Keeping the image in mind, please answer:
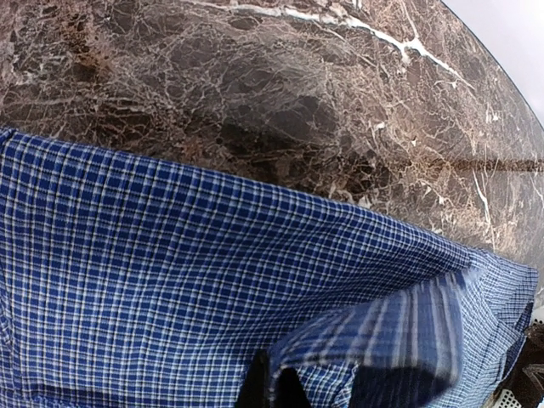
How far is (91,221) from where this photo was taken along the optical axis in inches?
3.89

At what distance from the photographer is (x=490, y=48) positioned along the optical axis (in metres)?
0.268

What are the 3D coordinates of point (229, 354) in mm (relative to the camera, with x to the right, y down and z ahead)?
(-19, 80, 143)

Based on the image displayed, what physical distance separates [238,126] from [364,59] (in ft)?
0.335

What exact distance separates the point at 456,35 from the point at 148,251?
330 millimetres

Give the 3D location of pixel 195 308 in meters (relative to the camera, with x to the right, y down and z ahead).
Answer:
(-0.033, 0.049, 0.132)

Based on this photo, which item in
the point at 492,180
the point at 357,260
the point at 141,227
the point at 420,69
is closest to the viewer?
the point at 141,227

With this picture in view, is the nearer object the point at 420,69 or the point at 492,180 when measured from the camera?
the point at 420,69

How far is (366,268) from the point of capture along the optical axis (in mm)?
162

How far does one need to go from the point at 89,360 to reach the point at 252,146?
13.7 cm

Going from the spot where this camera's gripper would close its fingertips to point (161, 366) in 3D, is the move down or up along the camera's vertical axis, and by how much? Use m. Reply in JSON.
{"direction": "down", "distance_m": 0.029}

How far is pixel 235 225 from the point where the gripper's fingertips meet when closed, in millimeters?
57

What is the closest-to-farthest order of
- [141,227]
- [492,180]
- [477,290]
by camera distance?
[141,227] < [477,290] < [492,180]

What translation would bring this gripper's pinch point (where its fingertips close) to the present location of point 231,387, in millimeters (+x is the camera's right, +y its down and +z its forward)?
(-21, 49, 50)

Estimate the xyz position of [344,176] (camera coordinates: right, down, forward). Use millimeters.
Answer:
(48, -17, 169)

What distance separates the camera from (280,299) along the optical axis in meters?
0.145

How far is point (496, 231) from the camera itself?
0.273m

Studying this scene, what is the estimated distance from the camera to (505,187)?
27.7 cm

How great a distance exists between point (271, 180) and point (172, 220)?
58mm

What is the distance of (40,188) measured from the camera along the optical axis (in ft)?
0.278

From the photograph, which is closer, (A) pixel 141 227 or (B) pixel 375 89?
(A) pixel 141 227

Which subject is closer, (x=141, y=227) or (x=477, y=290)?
(x=141, y=227)

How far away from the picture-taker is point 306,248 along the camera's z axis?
14.8 centimetres

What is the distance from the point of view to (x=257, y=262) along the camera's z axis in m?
0.140

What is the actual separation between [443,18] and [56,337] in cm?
38.7

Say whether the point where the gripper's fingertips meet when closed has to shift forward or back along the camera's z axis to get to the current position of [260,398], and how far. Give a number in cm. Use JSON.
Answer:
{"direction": "back", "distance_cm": 3.0}

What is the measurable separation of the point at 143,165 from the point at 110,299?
63 millimetres
